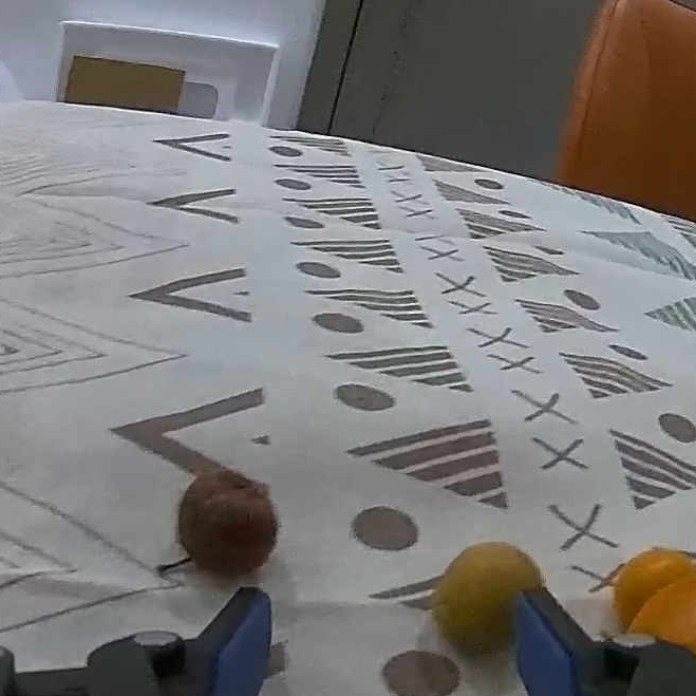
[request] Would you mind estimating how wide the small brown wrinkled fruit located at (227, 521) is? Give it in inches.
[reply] 0.9 inches
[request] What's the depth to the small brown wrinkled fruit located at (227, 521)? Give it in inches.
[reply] 6.9 inches
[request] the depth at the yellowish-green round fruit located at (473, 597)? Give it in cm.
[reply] 18.0 centimeters
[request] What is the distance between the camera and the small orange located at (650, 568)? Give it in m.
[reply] 0.197 meters
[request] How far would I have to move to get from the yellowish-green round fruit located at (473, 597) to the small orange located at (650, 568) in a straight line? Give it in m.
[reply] 0.052 meters
